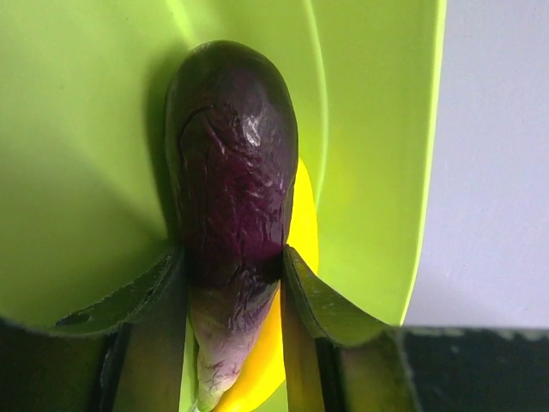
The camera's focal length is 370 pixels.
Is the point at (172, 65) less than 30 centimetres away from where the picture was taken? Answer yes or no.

yes

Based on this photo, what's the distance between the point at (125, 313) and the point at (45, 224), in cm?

4.7 centimetres

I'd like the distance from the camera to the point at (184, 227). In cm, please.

12.4 centimetres

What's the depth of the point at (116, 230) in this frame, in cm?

12.5 centimetres

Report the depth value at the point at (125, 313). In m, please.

0.077 metres

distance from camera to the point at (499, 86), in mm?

229 millimetres

